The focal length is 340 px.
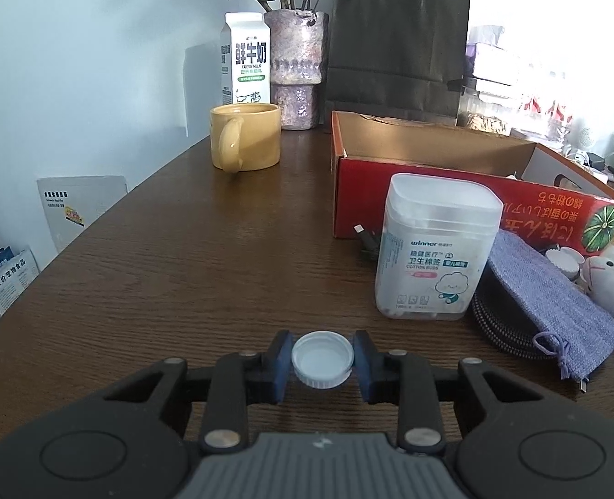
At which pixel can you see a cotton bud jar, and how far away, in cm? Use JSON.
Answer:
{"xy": [436, 247], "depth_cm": 17.5}

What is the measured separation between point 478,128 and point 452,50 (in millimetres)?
161

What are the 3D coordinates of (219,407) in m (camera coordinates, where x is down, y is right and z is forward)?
(0.036, -0.020, 0.070)

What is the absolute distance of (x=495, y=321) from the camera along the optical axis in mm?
186

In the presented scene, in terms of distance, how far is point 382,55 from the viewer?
1.788 feet

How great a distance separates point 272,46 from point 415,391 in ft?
2.06

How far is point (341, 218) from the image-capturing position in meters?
0.28

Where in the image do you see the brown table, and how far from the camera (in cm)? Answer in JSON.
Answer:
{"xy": [166, 279], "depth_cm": 23.9}

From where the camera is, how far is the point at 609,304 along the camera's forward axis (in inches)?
6.82

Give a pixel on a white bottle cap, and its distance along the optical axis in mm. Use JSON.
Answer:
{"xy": [322, 366], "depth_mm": 137}

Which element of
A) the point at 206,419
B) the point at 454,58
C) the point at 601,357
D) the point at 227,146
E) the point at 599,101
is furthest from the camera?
the point at 599,101

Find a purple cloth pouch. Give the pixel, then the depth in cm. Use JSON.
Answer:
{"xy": [550, 297], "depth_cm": 18.4}

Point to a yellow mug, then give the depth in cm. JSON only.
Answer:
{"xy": [243, 141], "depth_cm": 40.2}

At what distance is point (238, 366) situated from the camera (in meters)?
0.09

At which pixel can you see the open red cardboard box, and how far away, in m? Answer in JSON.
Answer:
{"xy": [360, 194], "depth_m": 0.265}

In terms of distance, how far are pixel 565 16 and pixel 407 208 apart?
2.695ft

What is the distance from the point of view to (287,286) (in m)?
0.24

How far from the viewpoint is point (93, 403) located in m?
0.06

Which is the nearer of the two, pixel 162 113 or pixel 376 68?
pixel 376 68

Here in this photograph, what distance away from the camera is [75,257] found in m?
0.26

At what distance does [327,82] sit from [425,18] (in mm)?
228

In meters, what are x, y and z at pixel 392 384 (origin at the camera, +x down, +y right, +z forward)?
(0.042, 0.026, 0.097)

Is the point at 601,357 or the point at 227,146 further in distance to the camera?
the point at 227,146
